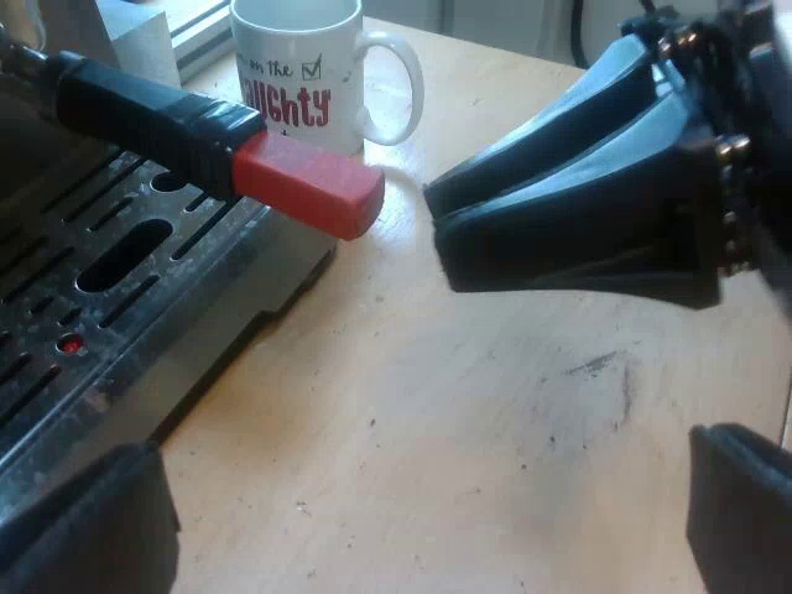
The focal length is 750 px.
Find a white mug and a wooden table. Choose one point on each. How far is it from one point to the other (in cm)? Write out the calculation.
White mug: at (297, 74), depth ≈ 45.3 cm
Wooden table: at (495, 408), depth ≈ 36.4 cm
Gap across the image ≈ 21.9 cm
Depth gap = 45.3 - 36.4 = 8.9 cm
Straight-line distance = √(gap across the image² + depth gap²) = √(21.9² + 8.9²) = 23.6 cm
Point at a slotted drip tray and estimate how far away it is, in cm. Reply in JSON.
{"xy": [111, 285], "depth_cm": 34.8}
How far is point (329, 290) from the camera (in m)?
0.420
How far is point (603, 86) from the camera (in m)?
0.208
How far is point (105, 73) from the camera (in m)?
0.265
